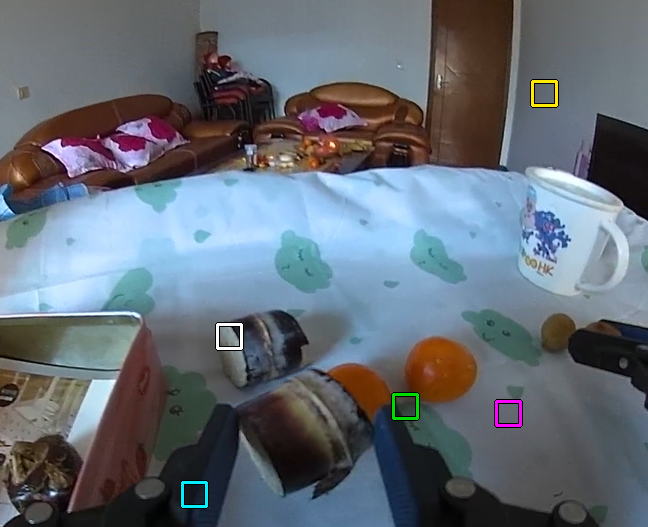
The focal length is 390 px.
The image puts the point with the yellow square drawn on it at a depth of 290 cm.
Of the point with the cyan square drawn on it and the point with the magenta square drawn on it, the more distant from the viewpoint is the point with the magenta square drawn on it.
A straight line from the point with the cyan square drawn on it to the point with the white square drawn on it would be 13 cm long.
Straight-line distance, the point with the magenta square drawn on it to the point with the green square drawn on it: 6 cm.
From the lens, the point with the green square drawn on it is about 19 cm away.
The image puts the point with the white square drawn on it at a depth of 20 cm.
